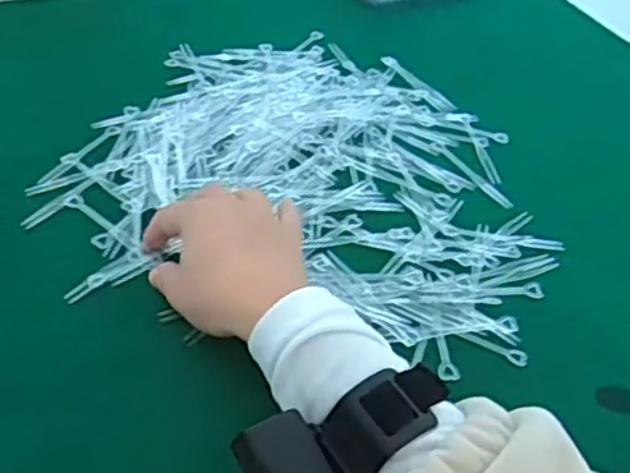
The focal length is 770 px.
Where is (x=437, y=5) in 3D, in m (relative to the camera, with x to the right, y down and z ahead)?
(0.125, -0.237, 0.800)

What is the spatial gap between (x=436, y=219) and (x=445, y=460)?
9.49 inches

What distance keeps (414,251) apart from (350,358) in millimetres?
163

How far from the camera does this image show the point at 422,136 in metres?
0.612

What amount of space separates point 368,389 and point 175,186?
236 mm

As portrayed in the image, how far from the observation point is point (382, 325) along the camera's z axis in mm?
466

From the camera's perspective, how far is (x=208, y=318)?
40.2 centimetres

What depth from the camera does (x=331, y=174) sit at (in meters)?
0.562

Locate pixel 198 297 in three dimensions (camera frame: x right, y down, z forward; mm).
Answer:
(-62, 32, 405)

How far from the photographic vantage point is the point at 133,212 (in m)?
0.507

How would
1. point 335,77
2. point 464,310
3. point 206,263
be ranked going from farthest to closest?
point 335,77 → point 464,310 → point 206,263

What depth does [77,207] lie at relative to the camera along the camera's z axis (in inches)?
19.87

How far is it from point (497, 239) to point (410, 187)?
0.242ft

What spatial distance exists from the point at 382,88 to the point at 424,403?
0.351 meters

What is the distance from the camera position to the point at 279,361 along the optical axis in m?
0.372

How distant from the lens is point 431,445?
1.107 feet

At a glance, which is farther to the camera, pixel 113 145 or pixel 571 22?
pixel 571 22

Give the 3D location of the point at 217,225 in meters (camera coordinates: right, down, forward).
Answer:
(-0.053, -0.006, 0.417)

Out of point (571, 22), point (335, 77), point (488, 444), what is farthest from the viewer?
point (571, 22)

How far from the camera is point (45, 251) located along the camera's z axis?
18.74 inches

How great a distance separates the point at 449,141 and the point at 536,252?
0.427ft

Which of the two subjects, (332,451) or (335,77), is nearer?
(332,451)

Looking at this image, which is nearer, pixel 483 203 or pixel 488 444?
pixel 488 444
